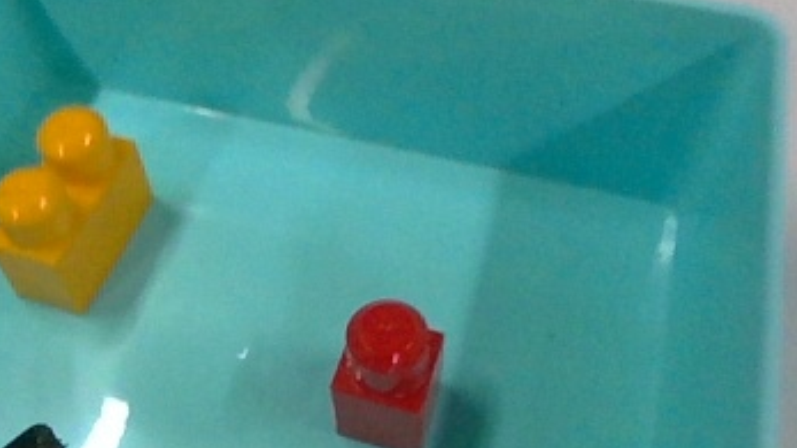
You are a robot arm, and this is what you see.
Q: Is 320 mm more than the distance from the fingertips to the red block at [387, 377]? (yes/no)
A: yes
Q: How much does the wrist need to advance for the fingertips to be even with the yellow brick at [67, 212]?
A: 211 mm
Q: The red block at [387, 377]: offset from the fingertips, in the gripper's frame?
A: left 2 mm, down 114 mm, forward 148 mm
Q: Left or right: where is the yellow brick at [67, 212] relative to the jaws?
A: left
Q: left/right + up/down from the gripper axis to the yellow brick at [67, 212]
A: left 116 mm, down 91 mm
